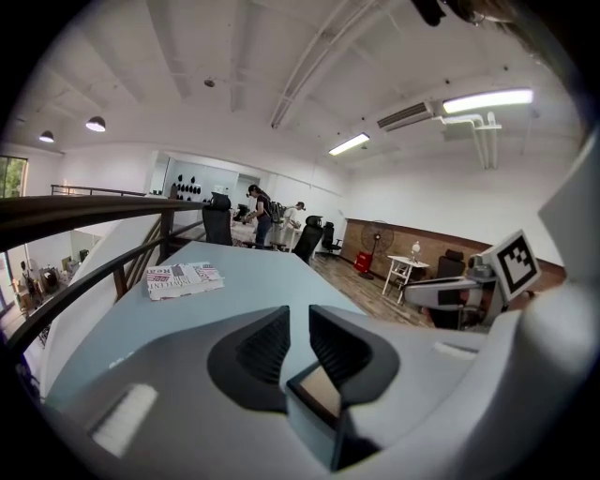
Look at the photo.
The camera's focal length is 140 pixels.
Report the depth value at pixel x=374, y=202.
approx. 3.48m
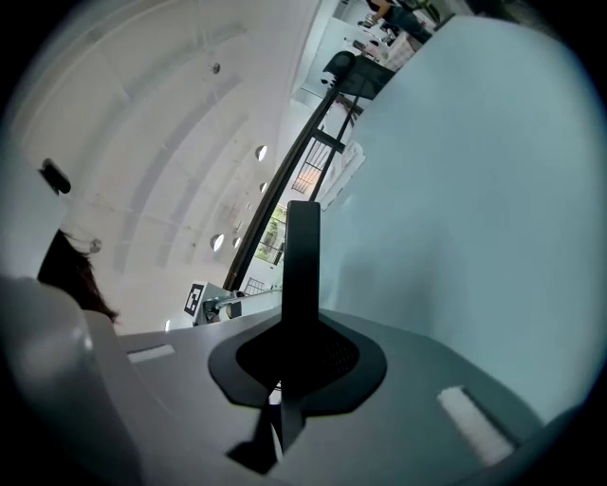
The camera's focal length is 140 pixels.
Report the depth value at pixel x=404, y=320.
approx. 0.11m
